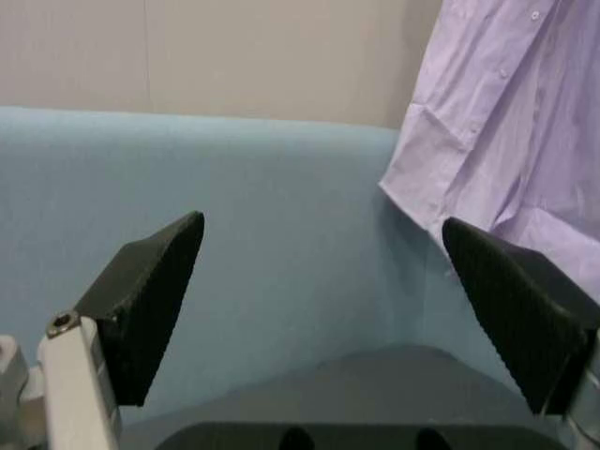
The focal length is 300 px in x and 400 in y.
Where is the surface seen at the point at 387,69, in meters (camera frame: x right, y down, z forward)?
(0.236, -0.308, 0.787)

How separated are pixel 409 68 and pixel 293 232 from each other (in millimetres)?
493

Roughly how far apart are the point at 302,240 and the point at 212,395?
29.5 cm

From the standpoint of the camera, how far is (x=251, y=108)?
71.0 centimetres

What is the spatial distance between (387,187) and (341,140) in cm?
13.0

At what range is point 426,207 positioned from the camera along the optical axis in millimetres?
647

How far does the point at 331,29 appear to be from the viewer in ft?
2.341

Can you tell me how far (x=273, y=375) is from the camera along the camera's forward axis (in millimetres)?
646

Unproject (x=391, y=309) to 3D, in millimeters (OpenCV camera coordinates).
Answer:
(228, 150, 732)

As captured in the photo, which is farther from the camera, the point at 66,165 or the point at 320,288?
the point at 320,288

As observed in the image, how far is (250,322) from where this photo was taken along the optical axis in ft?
1.993

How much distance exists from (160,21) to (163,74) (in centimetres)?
7.9

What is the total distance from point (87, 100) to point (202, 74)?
8.99 inches

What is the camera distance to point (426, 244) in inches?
29.60

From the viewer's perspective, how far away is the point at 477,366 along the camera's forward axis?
0.634 meters

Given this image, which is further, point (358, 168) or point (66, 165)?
point (358, 168)

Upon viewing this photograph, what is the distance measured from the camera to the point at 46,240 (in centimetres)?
46.5

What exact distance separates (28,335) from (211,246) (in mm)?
298

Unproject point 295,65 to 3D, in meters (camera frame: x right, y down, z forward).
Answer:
(-0.004, -0.288, 0.716)

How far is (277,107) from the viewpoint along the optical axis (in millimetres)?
726
